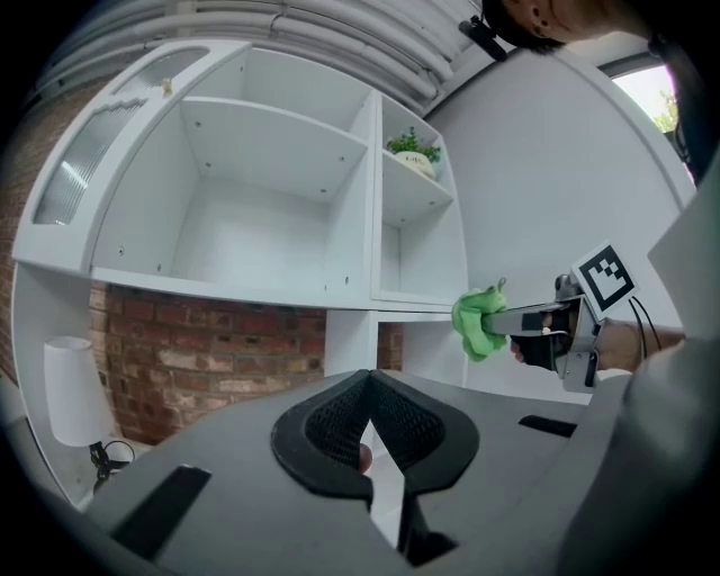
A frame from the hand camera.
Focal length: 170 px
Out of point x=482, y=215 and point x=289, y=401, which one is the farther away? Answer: Point x=482, y=215 is the farther one.
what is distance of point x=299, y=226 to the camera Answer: Somewhere near 445 millimeters.
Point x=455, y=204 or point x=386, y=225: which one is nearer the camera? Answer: The closer one is point x=455, y=204.
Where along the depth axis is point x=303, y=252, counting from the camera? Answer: It's about 445 millimeters away.
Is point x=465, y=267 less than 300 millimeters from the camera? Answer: no
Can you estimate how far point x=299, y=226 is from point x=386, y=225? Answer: It's about 311 millimeters.
